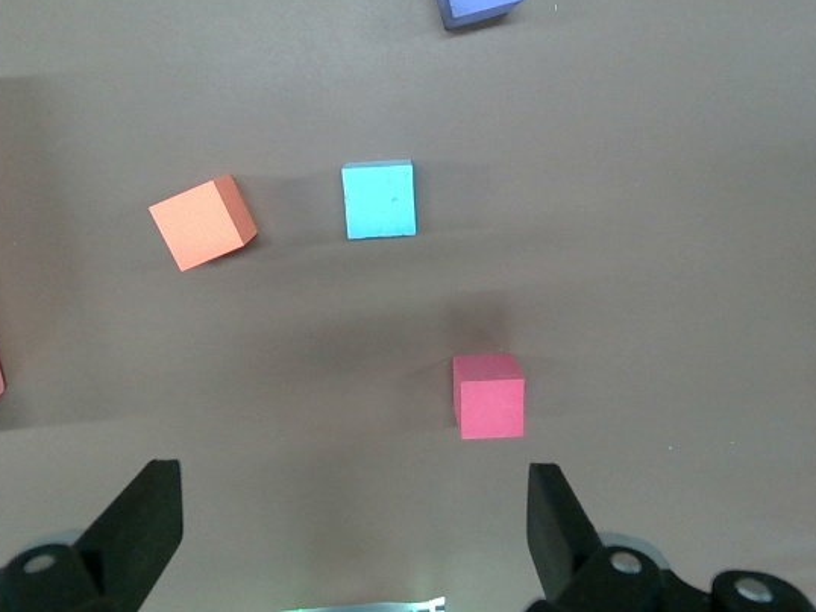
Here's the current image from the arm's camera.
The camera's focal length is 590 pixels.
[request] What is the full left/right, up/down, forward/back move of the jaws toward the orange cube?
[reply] 5.8 inches left, then 2.4 inches up, then 13.0 inches forward.
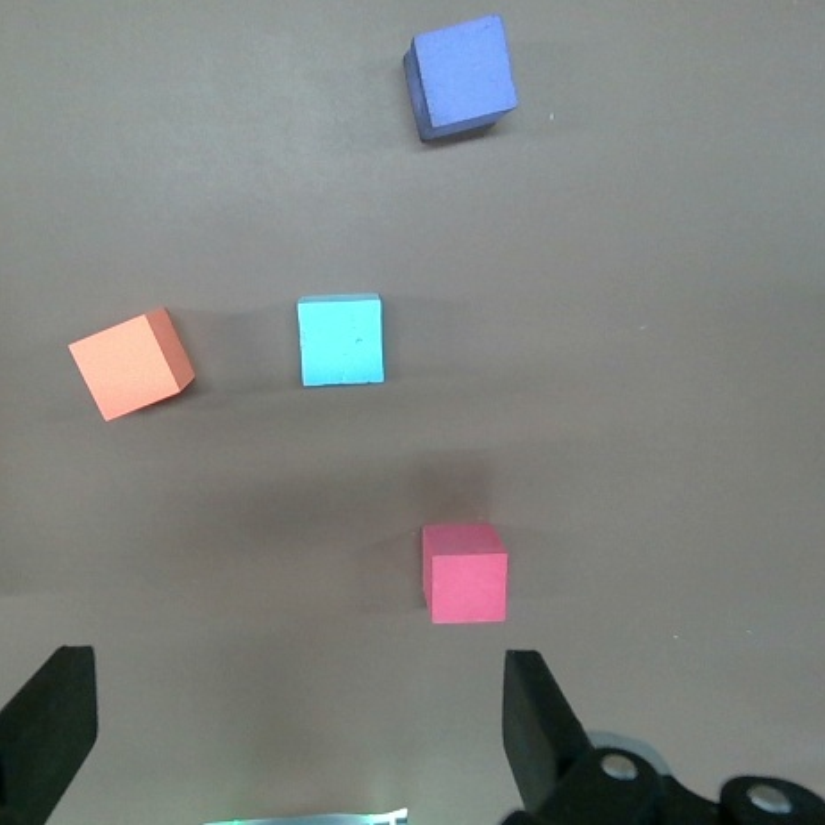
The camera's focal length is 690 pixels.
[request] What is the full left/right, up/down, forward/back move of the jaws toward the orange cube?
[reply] 5.6 inches left, then 2.4 inches up, then 13.0 inches forward.
